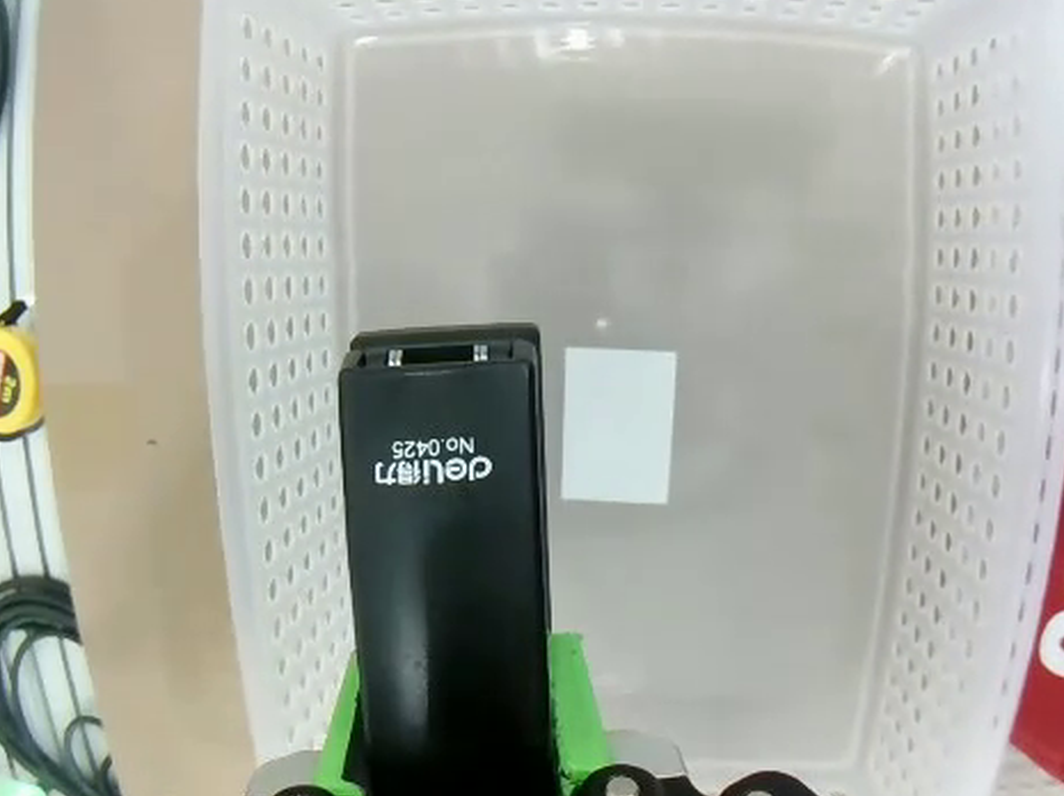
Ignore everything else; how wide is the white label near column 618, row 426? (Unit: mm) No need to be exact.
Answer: 35 mm
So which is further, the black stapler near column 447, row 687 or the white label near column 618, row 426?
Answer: the white label
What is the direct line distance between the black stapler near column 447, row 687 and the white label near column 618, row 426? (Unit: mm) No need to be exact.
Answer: 163 mm
